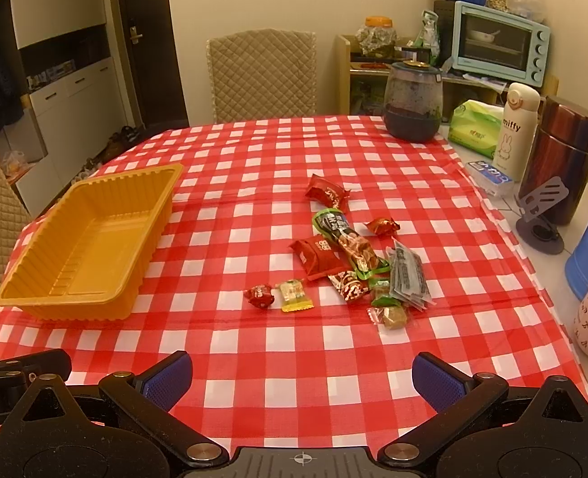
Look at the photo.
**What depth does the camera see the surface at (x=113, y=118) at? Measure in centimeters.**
273.0 cm

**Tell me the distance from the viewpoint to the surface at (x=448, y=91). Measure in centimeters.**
119.0 cm

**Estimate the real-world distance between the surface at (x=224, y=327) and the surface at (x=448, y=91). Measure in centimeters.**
131.6 cm

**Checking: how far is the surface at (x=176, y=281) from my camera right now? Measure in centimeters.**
38.2 cm

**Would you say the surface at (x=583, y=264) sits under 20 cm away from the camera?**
no

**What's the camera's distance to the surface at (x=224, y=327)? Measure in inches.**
12.8 in

